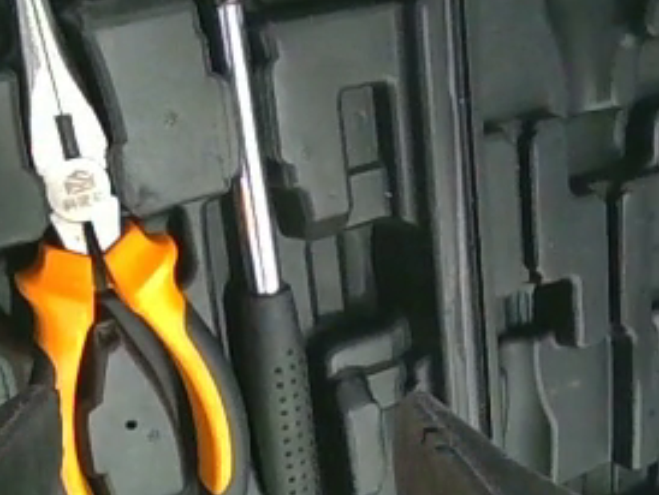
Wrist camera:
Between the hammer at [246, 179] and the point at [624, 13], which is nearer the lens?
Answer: The nearer one is the hammer at [246, 179].
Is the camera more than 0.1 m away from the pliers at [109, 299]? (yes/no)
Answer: Yes.
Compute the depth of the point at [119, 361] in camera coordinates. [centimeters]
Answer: 23.6 cm or so.
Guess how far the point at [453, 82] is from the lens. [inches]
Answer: Depth: 10.2 in.
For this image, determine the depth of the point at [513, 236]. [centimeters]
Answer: Depth: 29.0 cm.
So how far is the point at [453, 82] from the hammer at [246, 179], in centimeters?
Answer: It comes to 6.3 cm.
